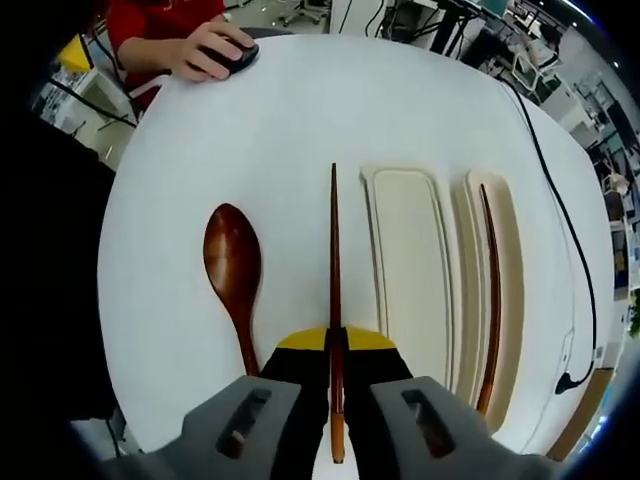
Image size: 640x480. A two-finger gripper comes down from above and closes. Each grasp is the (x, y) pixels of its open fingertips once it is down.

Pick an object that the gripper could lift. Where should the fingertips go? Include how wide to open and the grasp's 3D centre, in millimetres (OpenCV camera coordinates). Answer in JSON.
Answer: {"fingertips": [[194, 255], [277, 252]], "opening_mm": 61, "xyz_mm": [-63, 13, 124]}

